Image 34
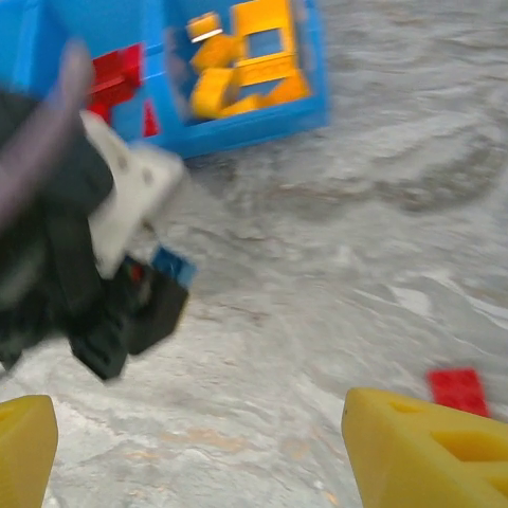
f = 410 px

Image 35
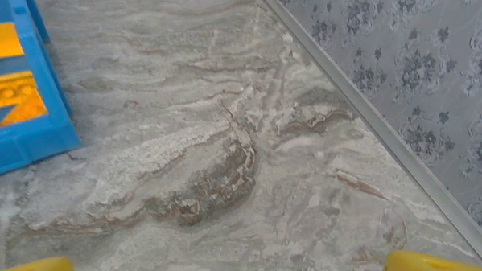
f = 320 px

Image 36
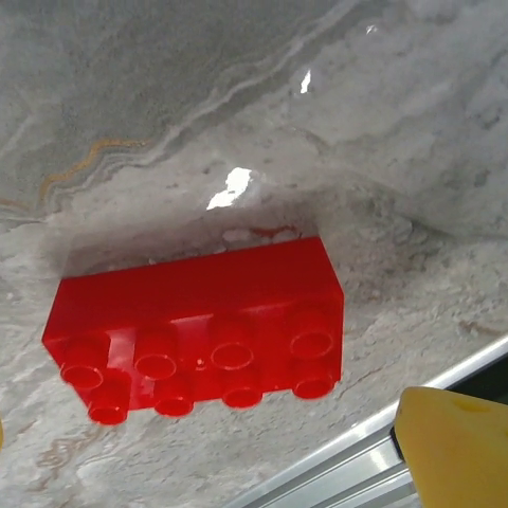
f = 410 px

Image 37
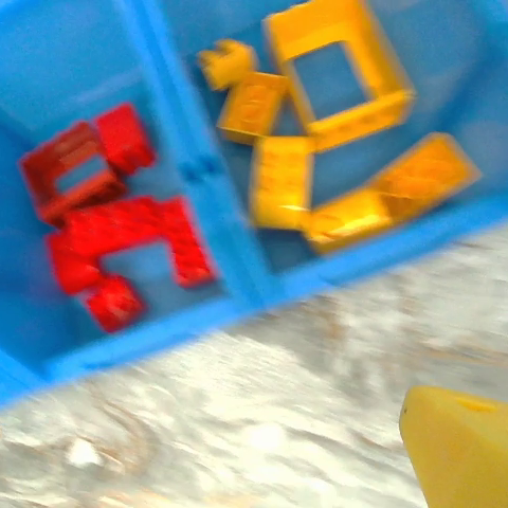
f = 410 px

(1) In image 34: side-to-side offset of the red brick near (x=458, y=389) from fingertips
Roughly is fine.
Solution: 8 inches right
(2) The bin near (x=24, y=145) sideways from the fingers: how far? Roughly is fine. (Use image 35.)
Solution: 6 inches left
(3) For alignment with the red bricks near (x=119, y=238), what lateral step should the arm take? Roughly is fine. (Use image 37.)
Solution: 2 inches left
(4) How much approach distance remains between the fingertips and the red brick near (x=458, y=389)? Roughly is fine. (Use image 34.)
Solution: roughly 6 inches
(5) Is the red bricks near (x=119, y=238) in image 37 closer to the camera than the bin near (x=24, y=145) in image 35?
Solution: no
